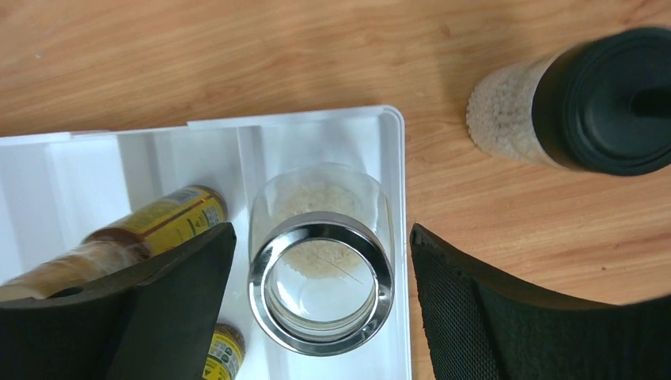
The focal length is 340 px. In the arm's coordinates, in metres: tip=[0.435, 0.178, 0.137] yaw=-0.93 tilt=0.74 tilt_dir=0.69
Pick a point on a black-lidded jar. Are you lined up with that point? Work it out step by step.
Black-lidded jar: at (569, 111)
Spot straight below the gripper: (319, 229)
Gap right in the image ≈ 0.107 m
Gap up in the image ≈ 0.053 m
Image right, in the arm's axes = (cos(yaw), sin(yaw)) = (cos(-0.93), sin(-0.93)) = (0.598, -0.802)
Image up, in the arm's axes = (-sin(yaw), cos(yaw)) = (0.802, 0.598)
Move = gap right × image right + gap up × image up = 0.107 × (0.598, -0.802) + 0.053 × (0.802, 0.598) = (0.106, -0.054) m
Target = tip + move = (0.435, 0.178) + (0.106, -0.054) = (0.541, 0.124) m
Distance to move = √(0.106² + (-0.054)²) = 0.119 m
Lined up (within 0.02 m)? 0.119 ≥ 0.02, so no
